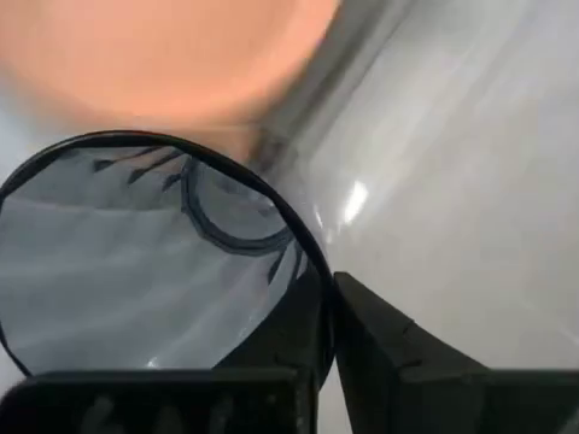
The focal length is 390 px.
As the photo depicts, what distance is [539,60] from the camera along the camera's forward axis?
0.309 m

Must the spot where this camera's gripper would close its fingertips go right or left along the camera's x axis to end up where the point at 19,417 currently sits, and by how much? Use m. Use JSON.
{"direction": "left", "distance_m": 0.035}

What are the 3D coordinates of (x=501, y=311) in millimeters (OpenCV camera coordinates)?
(172, 77, 314)

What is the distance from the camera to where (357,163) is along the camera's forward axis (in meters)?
0.306

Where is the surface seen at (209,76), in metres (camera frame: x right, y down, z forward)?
(-0.058, -0.101, 0.282)

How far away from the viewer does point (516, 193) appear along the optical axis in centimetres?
31.1

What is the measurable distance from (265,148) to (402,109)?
11.1 centimetres

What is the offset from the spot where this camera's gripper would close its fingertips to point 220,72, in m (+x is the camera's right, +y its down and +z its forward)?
(-0.060, -0.124, 0.173)

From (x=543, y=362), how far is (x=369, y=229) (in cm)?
18.3

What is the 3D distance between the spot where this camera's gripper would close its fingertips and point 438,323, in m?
0.240

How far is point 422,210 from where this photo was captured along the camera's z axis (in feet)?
1.013

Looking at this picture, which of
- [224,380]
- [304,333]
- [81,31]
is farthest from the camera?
[81,31]

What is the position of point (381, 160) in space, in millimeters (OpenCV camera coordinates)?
(72, -44, 306)

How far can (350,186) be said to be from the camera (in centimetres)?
30.6

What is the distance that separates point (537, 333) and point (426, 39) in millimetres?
254

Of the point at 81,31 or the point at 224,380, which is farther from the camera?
the point at 81,31

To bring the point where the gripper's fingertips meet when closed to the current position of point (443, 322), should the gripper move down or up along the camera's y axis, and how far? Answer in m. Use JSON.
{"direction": "down", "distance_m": 0.065}

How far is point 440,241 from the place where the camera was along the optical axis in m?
0.310

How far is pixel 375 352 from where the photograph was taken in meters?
0.065

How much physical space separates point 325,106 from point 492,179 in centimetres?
14.6

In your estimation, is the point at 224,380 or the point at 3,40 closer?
the point at 224,380

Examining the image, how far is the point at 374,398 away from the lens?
0.217 ft

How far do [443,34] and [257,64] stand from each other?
0.150 m

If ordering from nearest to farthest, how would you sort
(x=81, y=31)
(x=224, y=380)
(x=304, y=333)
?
(x=224, y=380)
(x=304, y=333)
(x=81, y=31)

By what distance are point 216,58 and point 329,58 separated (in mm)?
86

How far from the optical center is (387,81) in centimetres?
30.4

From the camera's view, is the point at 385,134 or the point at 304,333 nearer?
the point at 304,333
